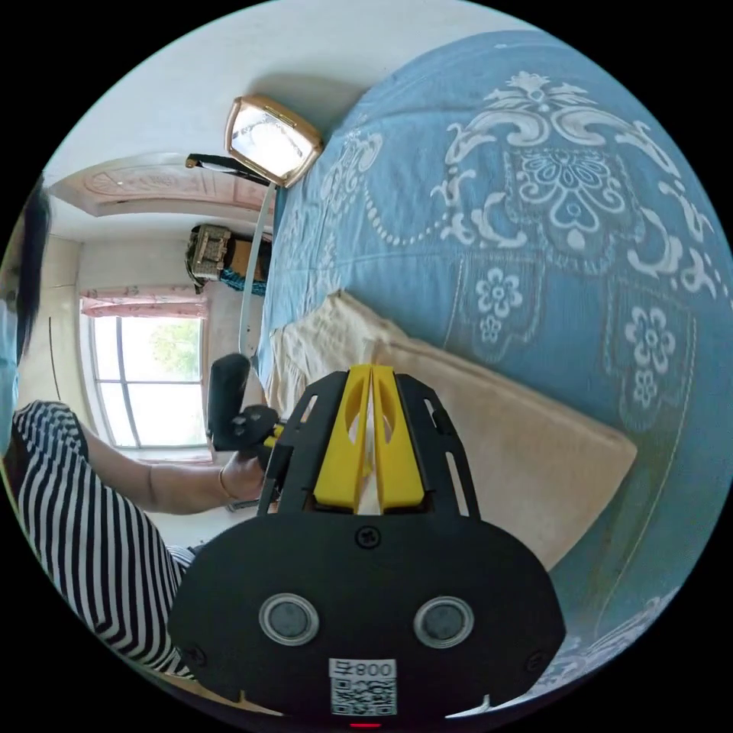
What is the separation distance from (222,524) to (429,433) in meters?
4.426

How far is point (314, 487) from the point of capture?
2.44 inches

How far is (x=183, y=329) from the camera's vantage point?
2414 mm

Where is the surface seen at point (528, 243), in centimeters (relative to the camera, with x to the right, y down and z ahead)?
(12.8, -10.3, 12.8)

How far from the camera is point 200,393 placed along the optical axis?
2898 mm

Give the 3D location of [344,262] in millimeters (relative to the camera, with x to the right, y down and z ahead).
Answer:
(-46, -196, 356)

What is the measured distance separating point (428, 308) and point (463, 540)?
208 mm

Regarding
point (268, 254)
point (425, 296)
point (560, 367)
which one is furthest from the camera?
point (268, 254)

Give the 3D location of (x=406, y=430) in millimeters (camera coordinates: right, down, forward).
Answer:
(14, 22, 81)

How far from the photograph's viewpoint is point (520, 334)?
0.468ft

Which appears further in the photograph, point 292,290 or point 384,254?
point 292,290

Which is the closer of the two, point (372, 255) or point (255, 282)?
point (372, 255)

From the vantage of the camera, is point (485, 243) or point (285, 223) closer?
point (485, 243)

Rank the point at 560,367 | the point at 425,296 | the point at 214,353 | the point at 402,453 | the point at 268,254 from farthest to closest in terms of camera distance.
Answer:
the point at 214,353 > the point at 268,254 > the point at 425,296 > the point at 560,367 > the point at 402,453

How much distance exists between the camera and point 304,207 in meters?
0.560

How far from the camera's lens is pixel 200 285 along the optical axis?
1.887 m

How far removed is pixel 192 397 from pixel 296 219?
3.628 metres

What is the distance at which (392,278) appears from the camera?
0.848 feet

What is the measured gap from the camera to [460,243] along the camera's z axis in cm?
17.9

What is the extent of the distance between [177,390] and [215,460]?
135.3 centimetres

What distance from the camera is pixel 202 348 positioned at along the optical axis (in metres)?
2.583

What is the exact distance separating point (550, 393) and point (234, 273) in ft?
8.636

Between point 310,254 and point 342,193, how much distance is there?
0.586 feet
